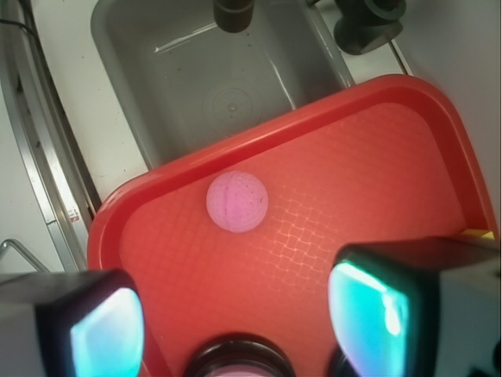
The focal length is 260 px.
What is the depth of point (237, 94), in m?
0.209
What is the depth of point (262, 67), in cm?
21.0
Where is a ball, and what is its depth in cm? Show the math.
Position in the image: (237, 202)
Endpoints: (229, 230), (245, 172)
Size in pixels = sqrt((245 - 229)^2 + (230 - 172)^2) = 60 px
True size ≈ 3.9 cm
Depth = focal length * true size / size in pixels = 260 * 3.9 / 60 = 16.9 cm
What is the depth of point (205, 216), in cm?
19.3
